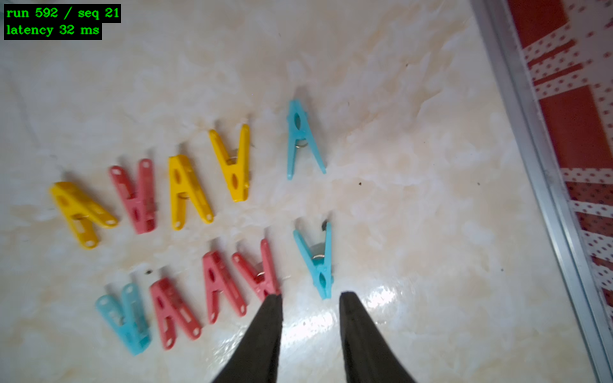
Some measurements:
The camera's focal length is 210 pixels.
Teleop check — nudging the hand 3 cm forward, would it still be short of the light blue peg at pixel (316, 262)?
Yep.
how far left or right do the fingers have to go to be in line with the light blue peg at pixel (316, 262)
Right: 0.6 cm.
